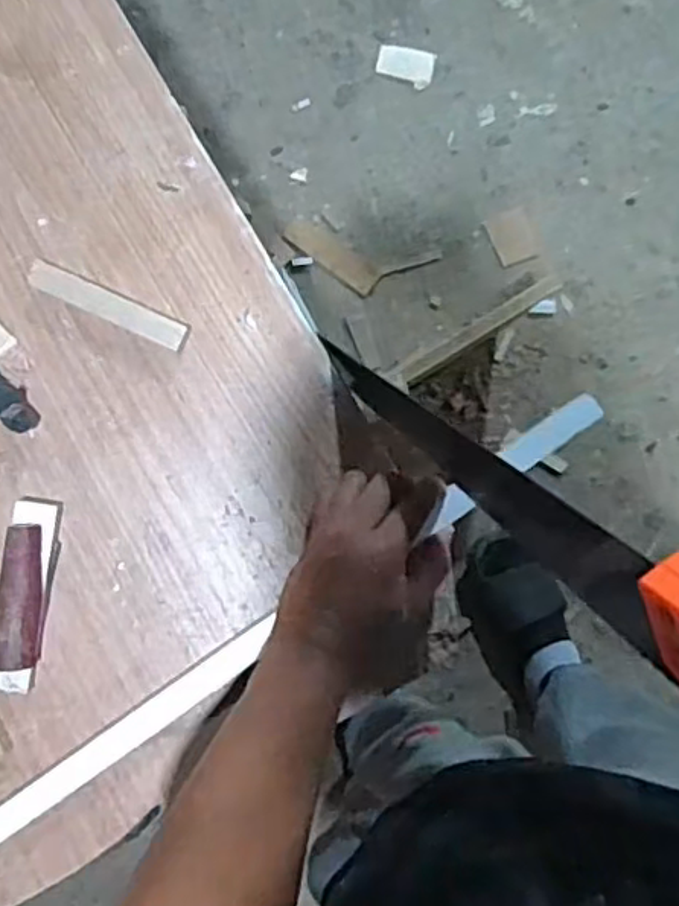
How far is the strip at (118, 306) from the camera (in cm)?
62.8
